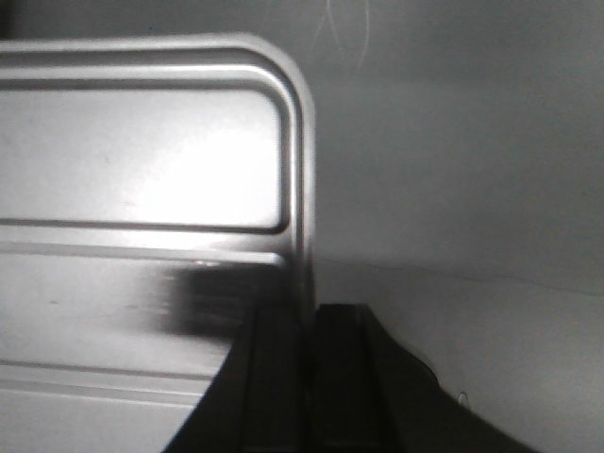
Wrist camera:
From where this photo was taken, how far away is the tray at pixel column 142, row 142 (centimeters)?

11.6 cm.

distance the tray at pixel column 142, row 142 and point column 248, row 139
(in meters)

0.026 m.

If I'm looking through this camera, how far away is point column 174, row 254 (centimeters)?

12.1 cm.

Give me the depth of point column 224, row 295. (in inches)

4.8 in.

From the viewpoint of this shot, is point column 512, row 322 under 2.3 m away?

Yes.

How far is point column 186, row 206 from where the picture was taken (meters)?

0.118 m.

